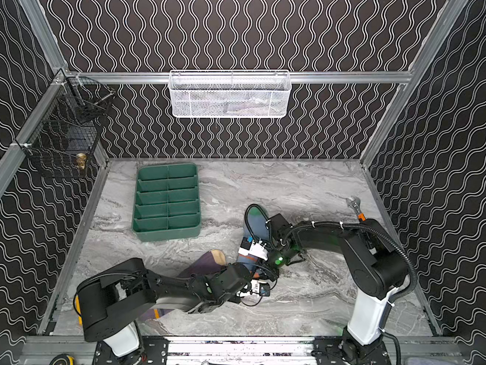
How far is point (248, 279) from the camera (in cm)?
68.1
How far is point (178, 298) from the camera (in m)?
0.546
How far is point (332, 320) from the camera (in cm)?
81.9
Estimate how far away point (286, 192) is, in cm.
112.4
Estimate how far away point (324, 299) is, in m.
0.858
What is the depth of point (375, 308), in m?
0.554
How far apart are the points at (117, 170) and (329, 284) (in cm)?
93.9
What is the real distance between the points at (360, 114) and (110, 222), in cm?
105.3
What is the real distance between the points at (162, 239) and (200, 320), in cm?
30.1
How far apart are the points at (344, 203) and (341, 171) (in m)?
0.173
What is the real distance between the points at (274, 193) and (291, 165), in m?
0.178
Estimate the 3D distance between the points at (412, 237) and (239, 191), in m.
0.638
